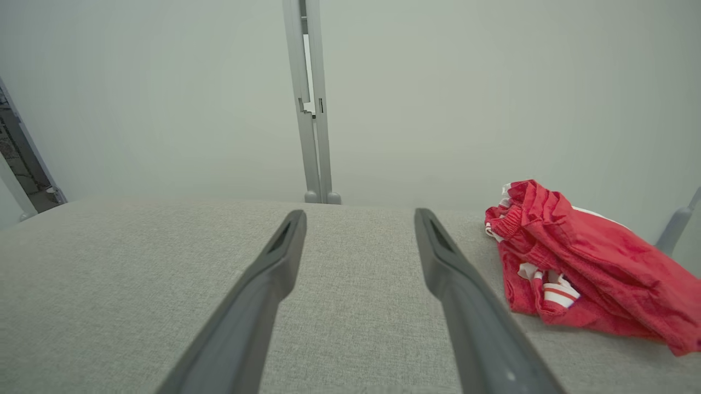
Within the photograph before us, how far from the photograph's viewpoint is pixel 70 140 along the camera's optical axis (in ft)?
2.79

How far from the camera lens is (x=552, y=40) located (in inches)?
21.52

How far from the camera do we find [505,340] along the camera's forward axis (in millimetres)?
57

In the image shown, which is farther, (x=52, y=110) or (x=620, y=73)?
(x=52, y=110)

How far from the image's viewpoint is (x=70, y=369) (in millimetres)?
212

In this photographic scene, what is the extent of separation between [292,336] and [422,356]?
0.11 meters

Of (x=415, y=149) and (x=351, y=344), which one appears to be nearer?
(x=351, y=344)

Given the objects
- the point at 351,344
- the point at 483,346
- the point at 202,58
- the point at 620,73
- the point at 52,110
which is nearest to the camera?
the point at 483,346

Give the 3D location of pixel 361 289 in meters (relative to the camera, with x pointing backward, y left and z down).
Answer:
(-0.280, -0.013, 0.099)

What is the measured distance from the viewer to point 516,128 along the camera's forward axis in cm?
63.4

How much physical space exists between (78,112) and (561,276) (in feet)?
4.00

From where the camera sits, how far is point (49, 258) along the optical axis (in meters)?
0.34

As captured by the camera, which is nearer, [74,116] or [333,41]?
[333,41]

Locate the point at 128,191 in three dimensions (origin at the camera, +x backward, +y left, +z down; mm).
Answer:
(-912, 760, -11)

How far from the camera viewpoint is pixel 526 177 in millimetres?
682

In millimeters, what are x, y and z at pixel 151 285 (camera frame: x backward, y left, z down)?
(-292, 218, 101)

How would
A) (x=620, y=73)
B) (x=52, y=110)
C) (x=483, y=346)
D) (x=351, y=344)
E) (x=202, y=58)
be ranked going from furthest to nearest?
(x=52, y=110) > (x=202, y=58) > (x=620, y=73) > (x=351, y=344) > (x=483, y=346)

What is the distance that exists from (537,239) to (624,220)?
726mm

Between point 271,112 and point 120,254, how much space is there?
487 millimetres

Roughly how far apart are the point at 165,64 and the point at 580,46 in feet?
3.23

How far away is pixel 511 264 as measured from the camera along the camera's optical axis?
0.962 feet

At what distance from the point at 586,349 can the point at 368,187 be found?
59.1cm

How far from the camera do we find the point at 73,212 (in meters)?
0.48
